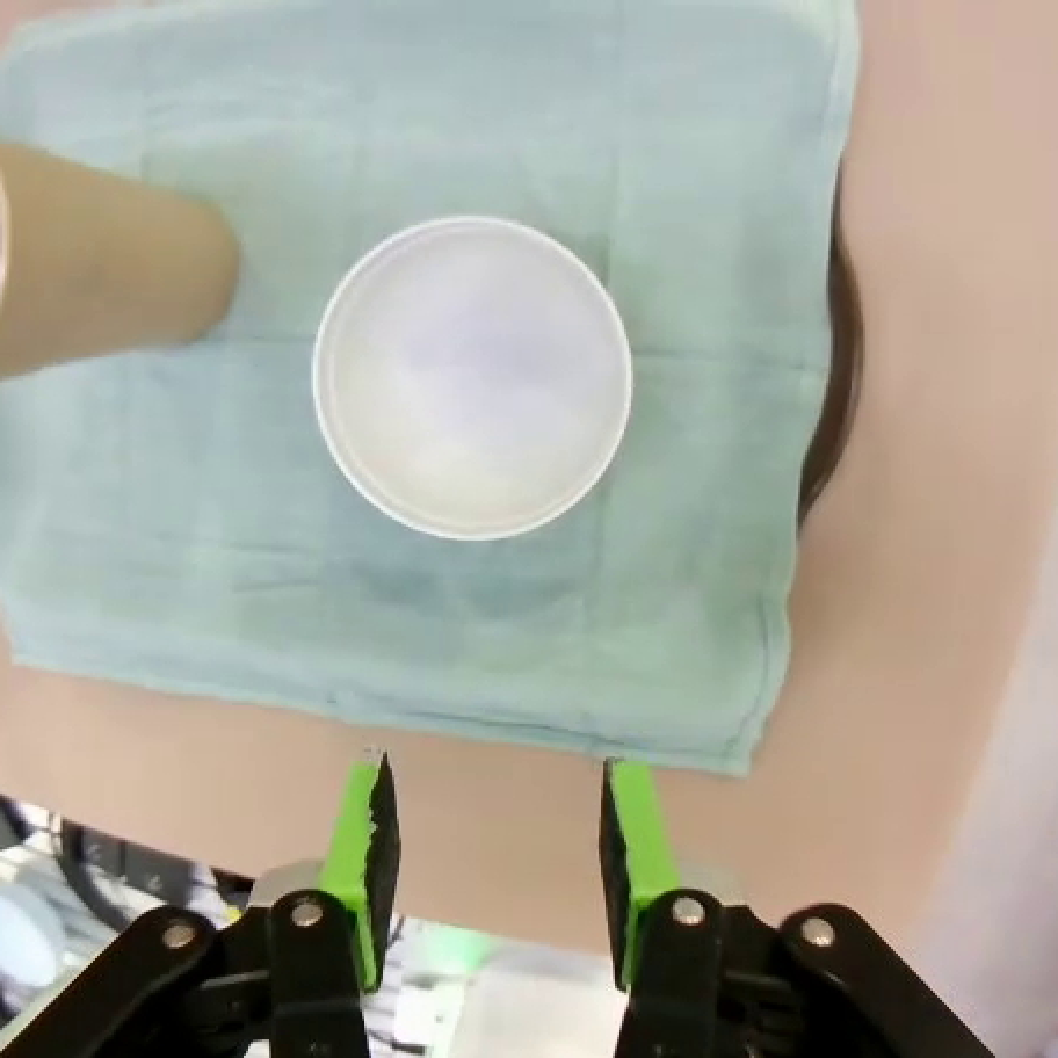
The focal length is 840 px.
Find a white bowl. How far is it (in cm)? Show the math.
Position in the image: (472, 353)
Edge pixels: (472, 219), (472, 539)
Apparent size = 539 − 219 = 320 px
True size ≈ 11.6 cm
Depth = focal length × true size / apparent size = 840 × 11.6 / 320 = 30.4 cm
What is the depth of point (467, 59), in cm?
29.8
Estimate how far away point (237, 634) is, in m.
0.378
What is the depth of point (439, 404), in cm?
33.1
